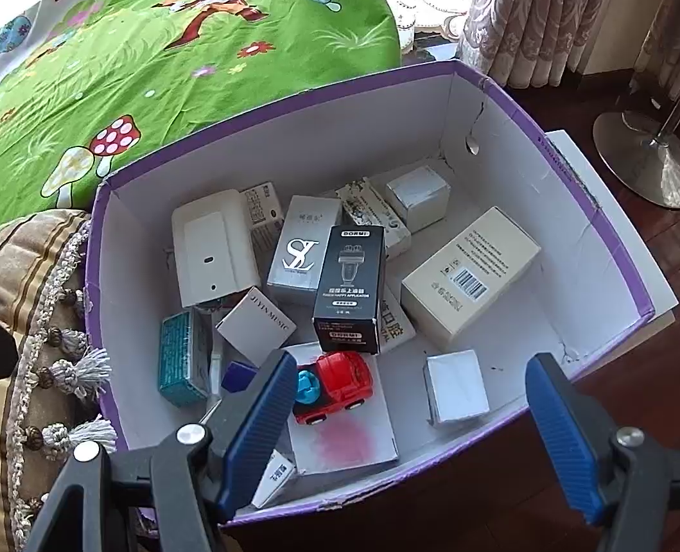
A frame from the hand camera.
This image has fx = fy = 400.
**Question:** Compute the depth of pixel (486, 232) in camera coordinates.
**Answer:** 26.9 centimeters

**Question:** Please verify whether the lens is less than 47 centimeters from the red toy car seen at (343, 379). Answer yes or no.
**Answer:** Yes

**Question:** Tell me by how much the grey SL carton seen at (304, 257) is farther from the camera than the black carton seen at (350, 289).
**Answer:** 5.2 centimeters

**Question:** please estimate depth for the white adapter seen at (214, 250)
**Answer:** 27.9 centimeters

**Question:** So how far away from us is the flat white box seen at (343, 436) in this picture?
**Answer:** 23.6 centimeters

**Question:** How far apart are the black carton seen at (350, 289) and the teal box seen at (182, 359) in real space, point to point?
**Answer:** 13.2 centimeters

